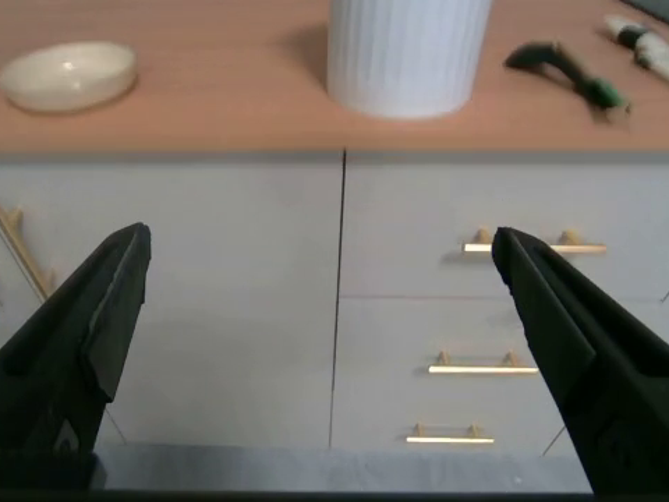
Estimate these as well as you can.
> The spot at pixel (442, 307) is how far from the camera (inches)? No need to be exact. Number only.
20
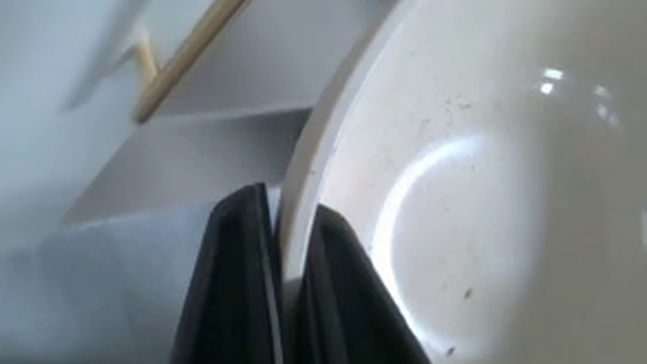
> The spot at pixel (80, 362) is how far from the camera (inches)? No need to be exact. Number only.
32
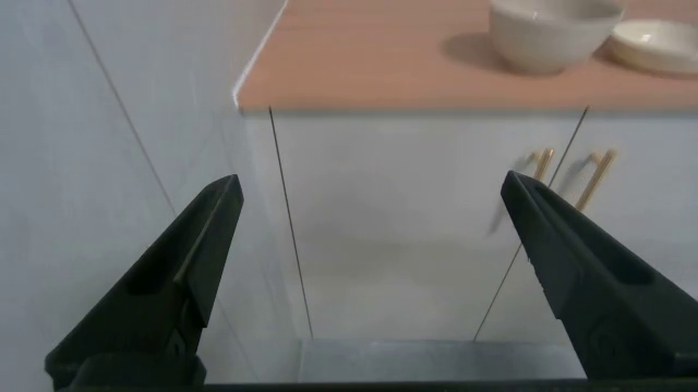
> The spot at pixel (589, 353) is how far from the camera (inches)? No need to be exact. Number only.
3
